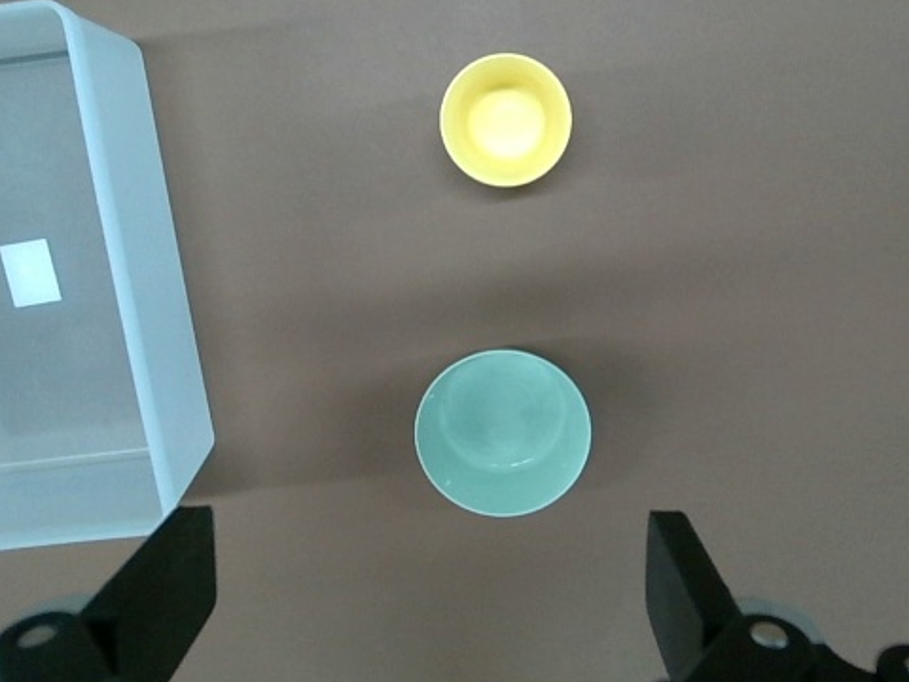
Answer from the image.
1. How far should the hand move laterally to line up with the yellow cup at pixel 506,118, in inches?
Right 1.1 in
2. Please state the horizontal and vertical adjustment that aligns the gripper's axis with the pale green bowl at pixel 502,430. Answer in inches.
Right 1.0 in, down 4.4 in
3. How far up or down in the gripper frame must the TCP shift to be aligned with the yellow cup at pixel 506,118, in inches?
Up 4.7 in
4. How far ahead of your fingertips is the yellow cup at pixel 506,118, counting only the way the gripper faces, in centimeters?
35.4 cm
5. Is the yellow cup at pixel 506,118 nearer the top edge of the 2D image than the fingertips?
Yes
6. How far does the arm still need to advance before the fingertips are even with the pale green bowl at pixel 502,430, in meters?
0.380 m
